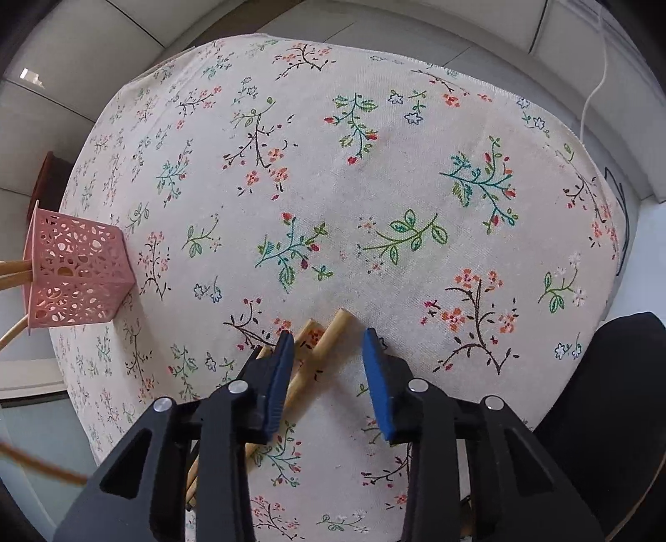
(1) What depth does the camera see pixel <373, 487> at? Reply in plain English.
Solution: Close to 11.4cm.
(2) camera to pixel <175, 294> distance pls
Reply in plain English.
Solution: I'd say 15.7cm.
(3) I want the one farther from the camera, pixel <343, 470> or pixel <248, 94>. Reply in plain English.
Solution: That would be pixel <248, 94>.
